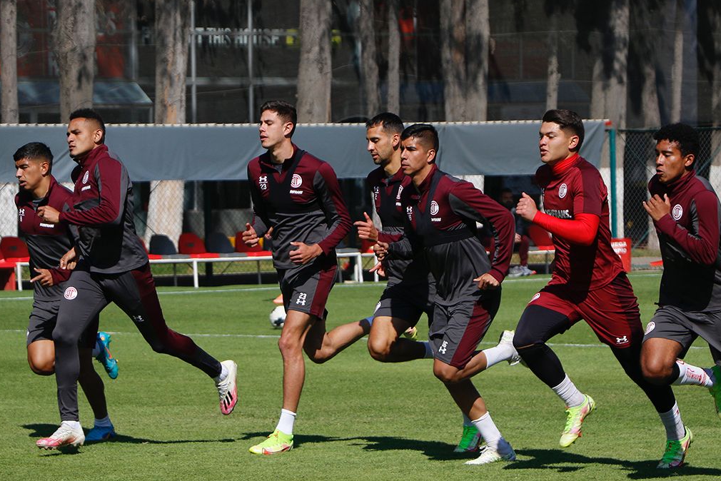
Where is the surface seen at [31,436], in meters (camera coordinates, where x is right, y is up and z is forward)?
(-2.30, -1.37, 20.90)

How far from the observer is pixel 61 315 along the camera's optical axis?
19.2 meters

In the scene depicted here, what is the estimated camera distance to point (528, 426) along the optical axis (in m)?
21.6

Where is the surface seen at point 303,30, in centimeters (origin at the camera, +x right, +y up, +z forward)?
(-129, 478, 6812)

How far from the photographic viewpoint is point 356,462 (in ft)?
60.2

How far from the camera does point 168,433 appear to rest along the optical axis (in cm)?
2128

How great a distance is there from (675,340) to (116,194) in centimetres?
405

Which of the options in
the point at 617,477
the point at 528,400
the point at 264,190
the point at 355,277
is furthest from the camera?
the point at 355,277

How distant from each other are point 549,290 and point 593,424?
3.98 m

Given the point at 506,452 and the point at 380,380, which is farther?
the point at 380,380

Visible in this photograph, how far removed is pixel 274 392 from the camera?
26.0m

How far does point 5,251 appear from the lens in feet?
175

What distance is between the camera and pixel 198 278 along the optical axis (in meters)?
56.8

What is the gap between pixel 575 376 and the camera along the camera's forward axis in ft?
90.9

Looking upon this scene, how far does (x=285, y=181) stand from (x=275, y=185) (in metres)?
0.10

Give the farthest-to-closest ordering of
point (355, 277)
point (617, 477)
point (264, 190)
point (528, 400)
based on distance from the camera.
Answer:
point (355, 277), point (528, 400), point (264, 190), point (617, 477)

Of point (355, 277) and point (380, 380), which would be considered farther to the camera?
point (355, 277)

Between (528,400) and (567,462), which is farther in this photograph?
(528,400)

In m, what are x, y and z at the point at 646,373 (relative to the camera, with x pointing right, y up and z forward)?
(1.60, -0.75, 16.78)

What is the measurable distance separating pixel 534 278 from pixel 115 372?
3213 centimetres

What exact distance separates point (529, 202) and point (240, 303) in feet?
101

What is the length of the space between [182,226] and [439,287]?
43.8 m

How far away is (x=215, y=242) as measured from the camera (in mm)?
56557
